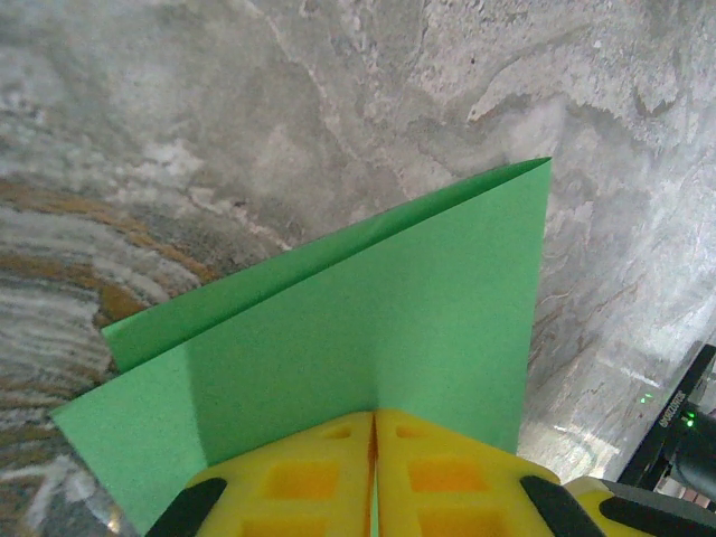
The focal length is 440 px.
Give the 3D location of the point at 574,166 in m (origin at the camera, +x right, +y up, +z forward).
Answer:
(0.058, 0.028, 0.119)

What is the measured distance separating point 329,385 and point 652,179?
0.155m

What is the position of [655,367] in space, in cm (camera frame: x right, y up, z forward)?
(18.8, -6.3, 27.9)

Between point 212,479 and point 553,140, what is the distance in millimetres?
103

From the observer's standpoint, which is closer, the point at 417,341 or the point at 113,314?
the point at 113,314

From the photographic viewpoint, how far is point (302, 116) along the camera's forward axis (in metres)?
0.061

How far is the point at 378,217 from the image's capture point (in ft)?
0.249

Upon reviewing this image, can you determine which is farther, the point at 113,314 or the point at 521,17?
the point at 521,17

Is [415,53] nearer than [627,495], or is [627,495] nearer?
[415,53]

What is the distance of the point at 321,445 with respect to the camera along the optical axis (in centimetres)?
7.4

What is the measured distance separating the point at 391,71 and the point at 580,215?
89 millimetres

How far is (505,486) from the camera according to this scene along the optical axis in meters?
0.061

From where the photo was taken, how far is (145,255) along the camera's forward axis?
52mm

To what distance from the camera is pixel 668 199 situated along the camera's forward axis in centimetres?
18.8

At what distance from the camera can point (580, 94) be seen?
110 mm

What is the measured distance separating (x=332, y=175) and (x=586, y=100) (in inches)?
3.26

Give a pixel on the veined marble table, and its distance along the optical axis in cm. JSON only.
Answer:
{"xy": [225, 113], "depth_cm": 5.4}

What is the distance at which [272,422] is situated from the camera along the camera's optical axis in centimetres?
7.2
